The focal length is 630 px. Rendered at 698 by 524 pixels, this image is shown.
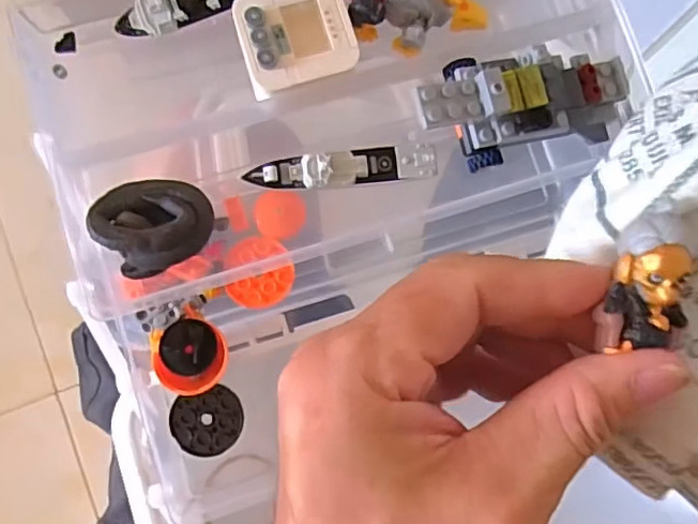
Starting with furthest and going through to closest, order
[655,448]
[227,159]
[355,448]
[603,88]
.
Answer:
[227,159] → [603,88] → [655,448] → [355,448]

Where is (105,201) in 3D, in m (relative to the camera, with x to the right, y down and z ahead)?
(-0.089, -0.022, 0.232)

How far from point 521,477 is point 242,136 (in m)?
0.252

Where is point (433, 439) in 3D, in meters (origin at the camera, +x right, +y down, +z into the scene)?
(0.022, 0.046, 0.166)

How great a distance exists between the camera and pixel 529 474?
16.4 centimetres

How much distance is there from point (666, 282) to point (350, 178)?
12.1cm

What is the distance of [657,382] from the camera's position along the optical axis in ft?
0.567

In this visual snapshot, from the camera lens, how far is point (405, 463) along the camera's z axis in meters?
0.162

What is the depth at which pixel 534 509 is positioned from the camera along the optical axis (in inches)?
6.39

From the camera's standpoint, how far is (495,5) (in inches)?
13.18

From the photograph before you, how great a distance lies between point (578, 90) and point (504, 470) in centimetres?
15.8

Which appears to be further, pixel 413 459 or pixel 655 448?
pixel 655 448

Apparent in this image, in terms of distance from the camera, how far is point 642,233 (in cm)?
17.7

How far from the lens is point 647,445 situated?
0.686 feet

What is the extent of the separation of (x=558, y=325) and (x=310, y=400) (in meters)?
0.083

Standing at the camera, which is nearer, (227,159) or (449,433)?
(449,433)

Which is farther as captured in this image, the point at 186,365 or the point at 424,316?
the point at 186,365

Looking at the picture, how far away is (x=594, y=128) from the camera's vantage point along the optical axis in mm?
254

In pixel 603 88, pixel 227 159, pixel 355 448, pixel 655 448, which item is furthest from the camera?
pixel 227 159

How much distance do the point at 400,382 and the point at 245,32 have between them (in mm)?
146

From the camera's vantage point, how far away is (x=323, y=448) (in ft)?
0.530

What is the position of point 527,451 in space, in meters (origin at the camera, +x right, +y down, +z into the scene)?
(0.047, 0.050, 0.168)
